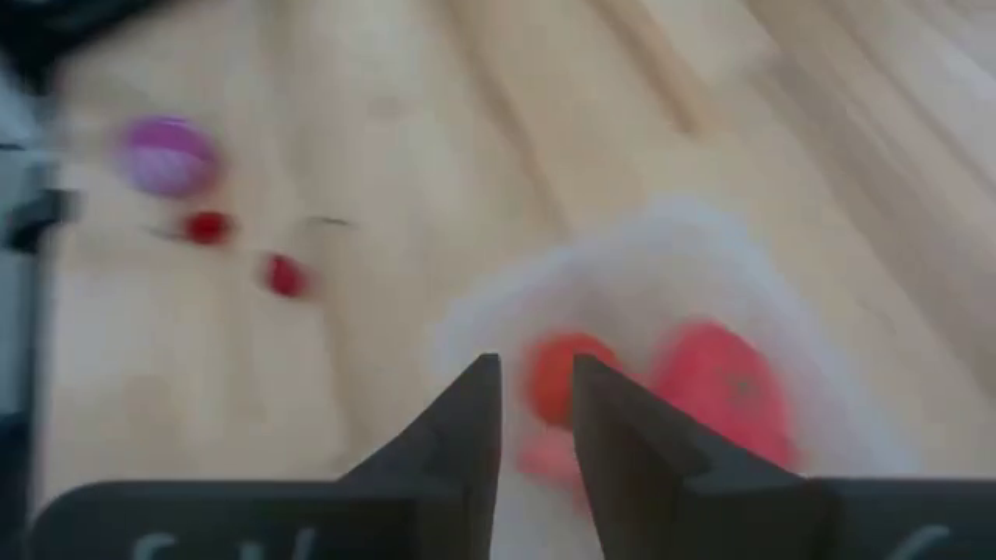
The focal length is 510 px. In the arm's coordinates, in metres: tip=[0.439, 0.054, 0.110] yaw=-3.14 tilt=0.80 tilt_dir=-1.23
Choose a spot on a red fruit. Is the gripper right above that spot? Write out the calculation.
Red fruit: at (551, 355)
Where the gripper would land: (611, 427)
Gap right in the image ≈ -0.016 m
Gap up in the image ≈ 0.024 m
Image right, in the arm's axes = (cos(yaw), sin(yaw)) = (cos(-3.14), sin(-3.14)) = (-1.000, -0.002)
Image up, in the arm's axes = (-sin(yaw), cos(yaw)) = (0.002, -1.000)
Move = gap right × image right + gap up × image up = -0.016 × (-1.000, -0.002) + 0.024 × (0.002, -1.000) = (0.016, -0.024) m
Goal = tip + move = (0.439, 0.054) + (0.016, -0.024) = (0.455, 0.030) m
Length of the move = √(0.016² + (-0.024)²) = 0.029 m
Lined up (within 0.02 m)? 0.029 ≥ 0.02, so no
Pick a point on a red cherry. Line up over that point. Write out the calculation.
Red cherry: at (285, 271)
Where the gripper would land: (611, 427)
Gap right in the image ≈ -0.166 m
Gap up in the image ≈ 0.085 m
Image right, in the arm's axes = (cos(yaw), sin(yaw)) = (cos(-3.14), sin(-3.14)) = (-1.000, -0.002)
Image up, in the arm's axes = (-sin(yaw), cos(yaw)) = (0.002, -1.000)
Move = gap right × image right + gap up × image up = -0.166 × (-1.000, -0.002) + 0.085 × (0.002, -1.000) = (0.166, -0.085) m
Goal = tip + move = (0.439, 0.054) + (0.166, -0.085) = (0.605, -0.031) m
Length of the move = √(0.166² + (-0.085)²) = 0.186 m
Lined up before the move (within 0.02 m)? 0.186 ≥ 0.02, so no
